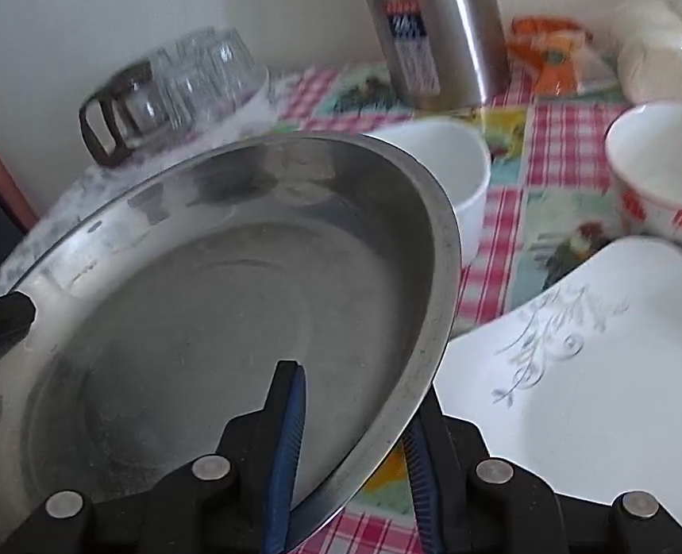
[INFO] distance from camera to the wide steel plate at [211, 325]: 7 inches
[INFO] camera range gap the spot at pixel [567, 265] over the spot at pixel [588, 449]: 3 inches
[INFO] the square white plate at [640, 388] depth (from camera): 8 inches
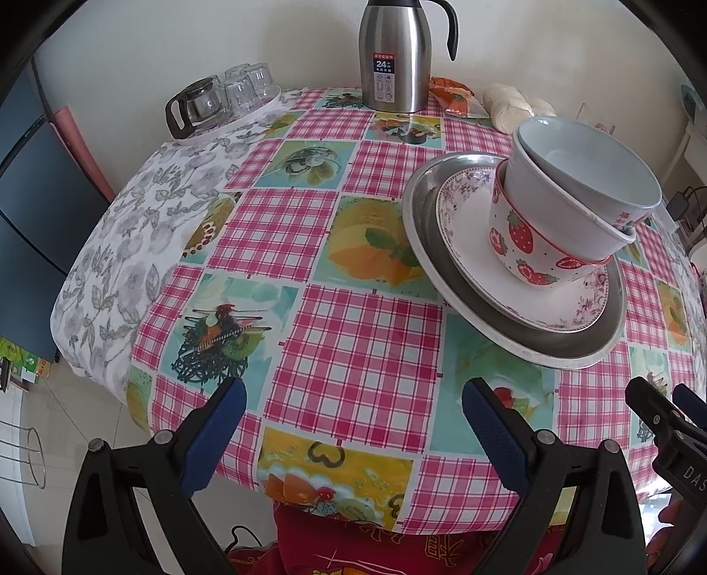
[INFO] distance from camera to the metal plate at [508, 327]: 6 inches
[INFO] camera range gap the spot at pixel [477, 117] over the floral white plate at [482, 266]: 6 inches
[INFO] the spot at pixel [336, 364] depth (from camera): 8 inches
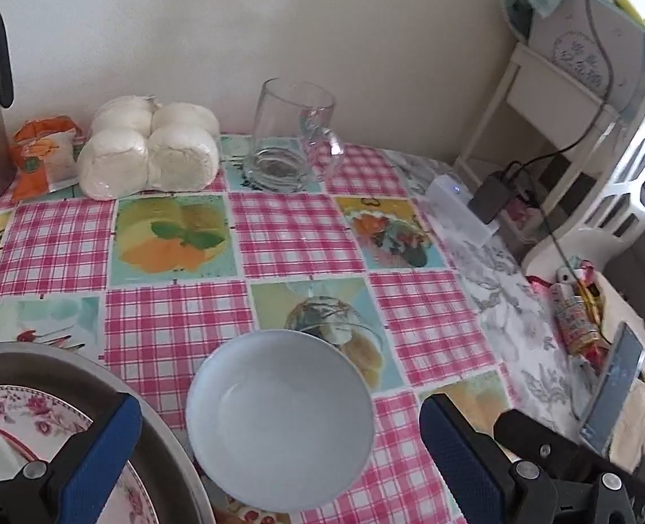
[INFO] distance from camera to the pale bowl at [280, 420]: 8 inches
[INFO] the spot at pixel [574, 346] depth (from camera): 16 inches
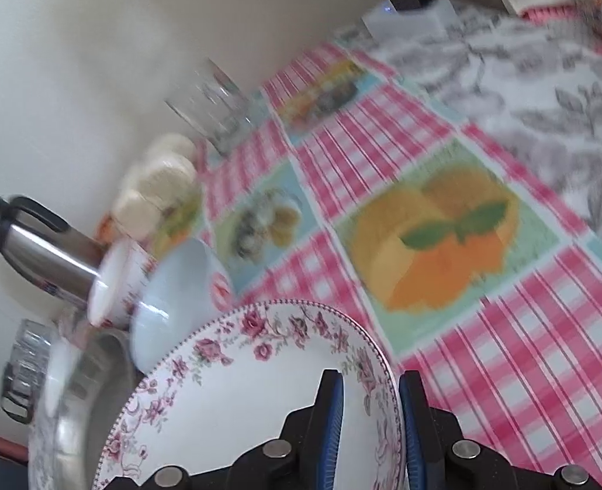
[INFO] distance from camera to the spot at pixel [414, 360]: 7 inches
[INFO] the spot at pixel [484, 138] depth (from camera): 9 inches
